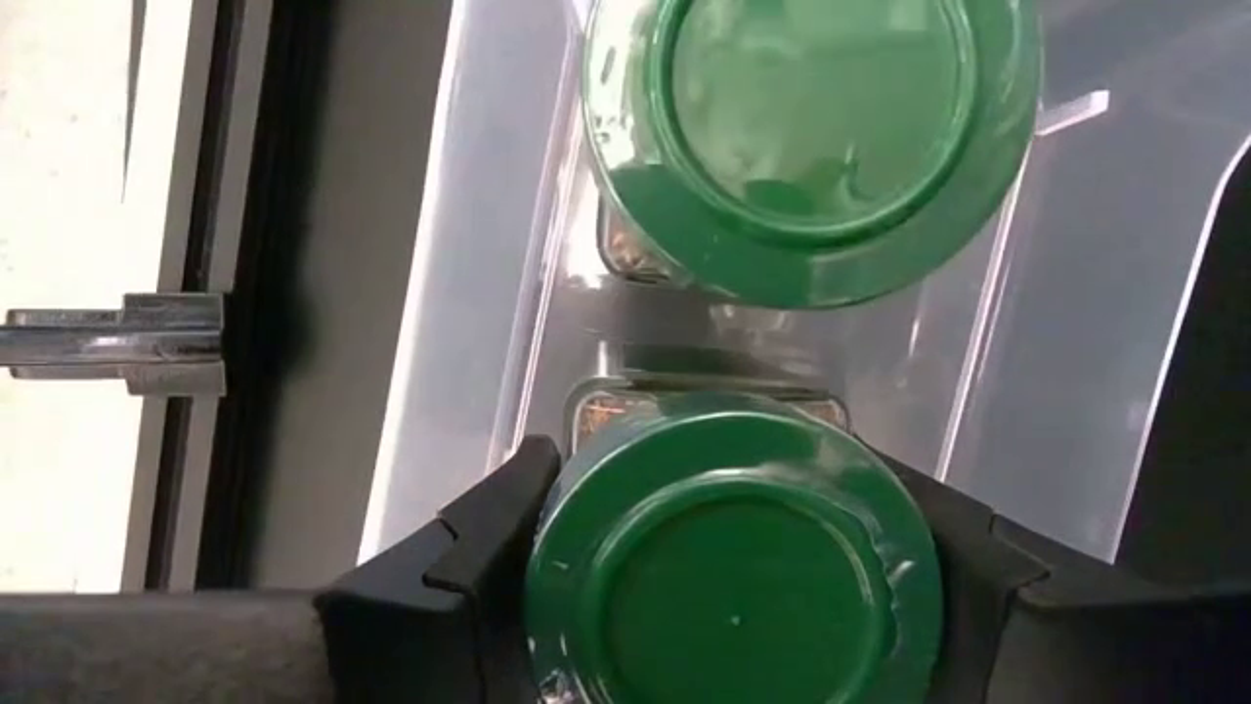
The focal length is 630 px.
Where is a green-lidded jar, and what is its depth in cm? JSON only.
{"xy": [733, 570], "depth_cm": 6.4}
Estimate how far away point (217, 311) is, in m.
0.154
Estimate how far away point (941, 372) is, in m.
0.175
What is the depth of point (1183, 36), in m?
0.166
